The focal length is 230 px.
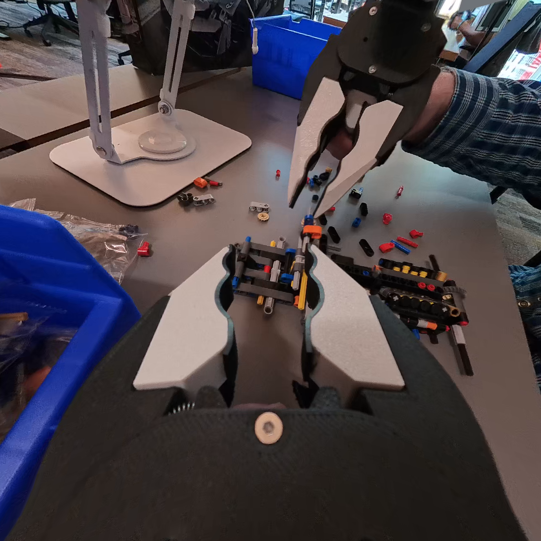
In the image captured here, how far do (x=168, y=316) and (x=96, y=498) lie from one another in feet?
0.160

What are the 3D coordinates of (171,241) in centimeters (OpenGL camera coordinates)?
(-9.8, 2.8, -22.3)

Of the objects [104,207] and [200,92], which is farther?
[200,92]

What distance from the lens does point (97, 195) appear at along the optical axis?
0.812ft

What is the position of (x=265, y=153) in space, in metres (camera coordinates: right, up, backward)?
(-0.008, 0.181, -0.350)

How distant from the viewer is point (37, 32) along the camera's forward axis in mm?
2711

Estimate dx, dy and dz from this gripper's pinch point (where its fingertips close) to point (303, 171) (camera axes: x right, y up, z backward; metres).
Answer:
(0.027, 0.066, -0.036)

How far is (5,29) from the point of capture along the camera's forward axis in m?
2.634

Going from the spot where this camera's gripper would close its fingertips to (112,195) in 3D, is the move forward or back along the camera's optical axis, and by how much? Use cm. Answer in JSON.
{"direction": "forward", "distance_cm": 9.3}

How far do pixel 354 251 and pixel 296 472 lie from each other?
0.232 m

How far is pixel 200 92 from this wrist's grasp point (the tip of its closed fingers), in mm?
481

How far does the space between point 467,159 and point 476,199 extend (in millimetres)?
117

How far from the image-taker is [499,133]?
245 millimetres

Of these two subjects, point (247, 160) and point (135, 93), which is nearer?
point (247, 160)

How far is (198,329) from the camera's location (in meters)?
0.078

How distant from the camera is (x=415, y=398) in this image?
5.8cm

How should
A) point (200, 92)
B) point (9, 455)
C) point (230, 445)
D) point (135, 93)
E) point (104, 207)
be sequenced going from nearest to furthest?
point (230, 445) < point (9, 455) < point (104, 207) < point (135, 93) < point (200, 92)

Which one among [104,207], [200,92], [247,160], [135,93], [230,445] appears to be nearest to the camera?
[230,445]

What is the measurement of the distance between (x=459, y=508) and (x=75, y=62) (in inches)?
148.02

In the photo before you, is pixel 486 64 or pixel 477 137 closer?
pixel 477 137

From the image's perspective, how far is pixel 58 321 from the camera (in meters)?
0.135

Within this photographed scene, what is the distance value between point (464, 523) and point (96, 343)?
0.466ft

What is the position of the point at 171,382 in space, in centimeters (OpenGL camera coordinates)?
(-2.7, -3.1, -6.2)

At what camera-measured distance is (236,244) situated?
221 millimetres

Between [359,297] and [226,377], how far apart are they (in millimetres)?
58

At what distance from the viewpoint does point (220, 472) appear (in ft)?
0.141

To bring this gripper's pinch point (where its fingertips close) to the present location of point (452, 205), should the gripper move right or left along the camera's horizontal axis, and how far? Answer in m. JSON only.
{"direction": "right", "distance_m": 0.266}
